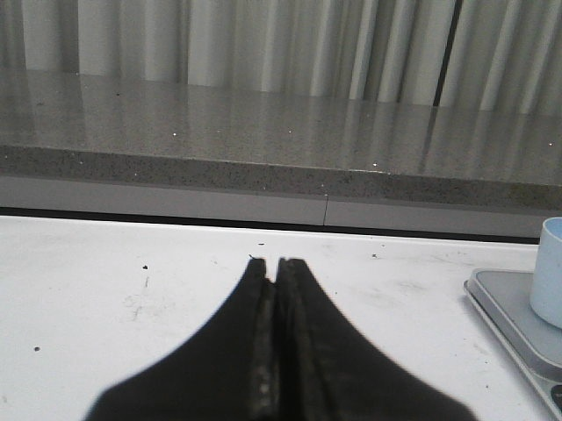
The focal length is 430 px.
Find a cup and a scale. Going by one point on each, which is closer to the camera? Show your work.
Cup: at (547, 276), depth ≈ 38.0 cm
Scale: at (498, 293), depth ≈ 42.9 cm
Depths: 38.0 < 42.9
Answer: cup
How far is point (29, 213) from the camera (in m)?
0.580
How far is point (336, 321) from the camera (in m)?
0.084
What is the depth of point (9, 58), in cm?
107.7
